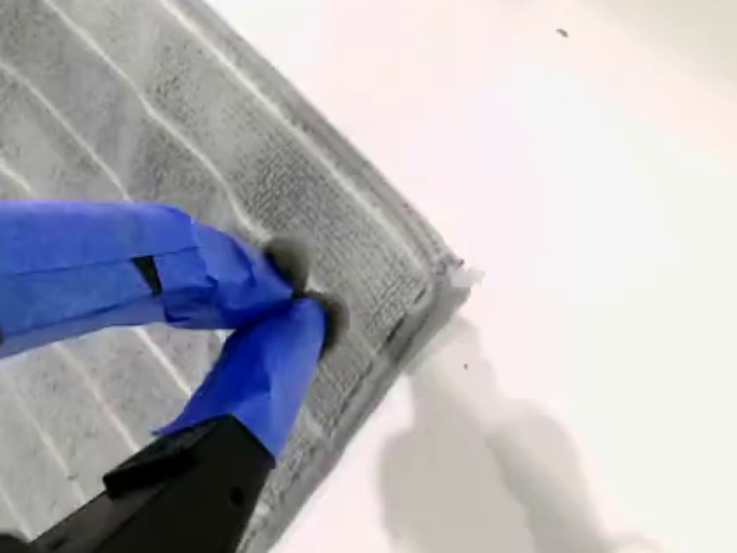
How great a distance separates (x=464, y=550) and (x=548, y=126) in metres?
0.090

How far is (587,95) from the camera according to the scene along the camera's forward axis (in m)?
0.146

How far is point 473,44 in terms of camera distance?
157 mm

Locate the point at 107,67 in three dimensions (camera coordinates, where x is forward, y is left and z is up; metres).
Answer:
(0.204, 0.068, 0.054)

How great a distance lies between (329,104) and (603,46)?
61 mm

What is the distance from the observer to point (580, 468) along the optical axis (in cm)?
15.6

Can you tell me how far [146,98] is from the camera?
19.8 cm

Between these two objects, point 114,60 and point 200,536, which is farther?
point 114,60

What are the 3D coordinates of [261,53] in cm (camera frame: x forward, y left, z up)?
(18.4, 2.5, 5.3)

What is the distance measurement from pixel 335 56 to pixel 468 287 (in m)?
0.059

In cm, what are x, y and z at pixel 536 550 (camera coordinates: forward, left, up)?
(16.3, -3.4, -5.5)

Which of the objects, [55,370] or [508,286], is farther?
[55,370]

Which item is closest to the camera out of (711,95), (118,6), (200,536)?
(200,536)

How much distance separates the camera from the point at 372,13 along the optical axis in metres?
0.168

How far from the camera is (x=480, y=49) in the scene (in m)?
0.156

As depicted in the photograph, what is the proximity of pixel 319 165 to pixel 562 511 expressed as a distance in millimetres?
87

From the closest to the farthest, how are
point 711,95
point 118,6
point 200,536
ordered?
1. point 200,536
2. point 711,95
3. point 118,6

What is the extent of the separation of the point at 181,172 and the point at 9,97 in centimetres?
7.1

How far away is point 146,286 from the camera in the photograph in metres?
0.098

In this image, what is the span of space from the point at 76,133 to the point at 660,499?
16.8 centimetres

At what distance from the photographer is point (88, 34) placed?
0.206 metres

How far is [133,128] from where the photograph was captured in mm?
201

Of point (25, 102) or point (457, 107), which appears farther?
point (25, 102)
